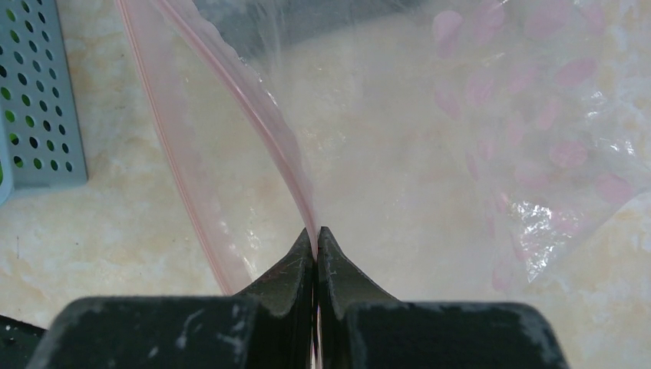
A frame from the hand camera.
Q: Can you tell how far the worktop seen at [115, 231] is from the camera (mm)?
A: 284 mm
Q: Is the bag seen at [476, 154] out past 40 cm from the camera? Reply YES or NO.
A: NO
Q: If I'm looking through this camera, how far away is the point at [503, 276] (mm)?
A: 296 mm
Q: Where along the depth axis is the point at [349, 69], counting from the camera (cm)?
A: 29.1 cm
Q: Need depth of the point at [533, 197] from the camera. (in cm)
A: 29.7 cm
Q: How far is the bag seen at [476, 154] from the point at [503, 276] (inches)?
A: 4.4 in
